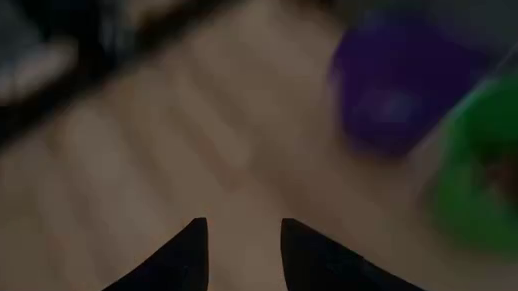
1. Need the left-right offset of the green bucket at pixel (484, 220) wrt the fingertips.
204 mm to the right.
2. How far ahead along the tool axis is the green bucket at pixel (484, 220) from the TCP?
About 136 mm, forward only.
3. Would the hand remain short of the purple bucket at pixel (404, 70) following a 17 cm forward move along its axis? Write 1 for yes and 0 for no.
1
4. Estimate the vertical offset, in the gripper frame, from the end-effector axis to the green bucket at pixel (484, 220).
The up/down move of the end effector in its own frame that lines it up with the green bucket at pixel (484, 220) is 69 mm down.
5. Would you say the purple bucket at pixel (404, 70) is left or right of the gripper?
My answer: right.
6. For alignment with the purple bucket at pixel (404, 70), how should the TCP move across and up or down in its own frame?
Move the gripper 224 mm to the right and 37 mm up.
